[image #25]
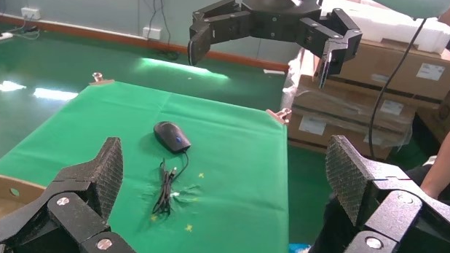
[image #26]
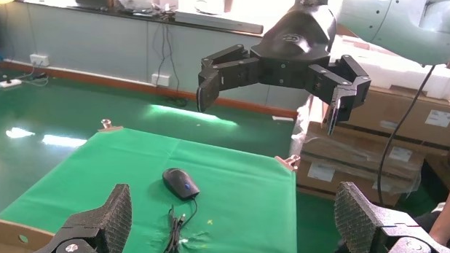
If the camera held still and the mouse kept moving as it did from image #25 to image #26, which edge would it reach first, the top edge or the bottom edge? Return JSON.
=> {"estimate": "the bottom edge"}
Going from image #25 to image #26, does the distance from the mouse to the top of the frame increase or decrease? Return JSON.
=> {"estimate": "increase"}
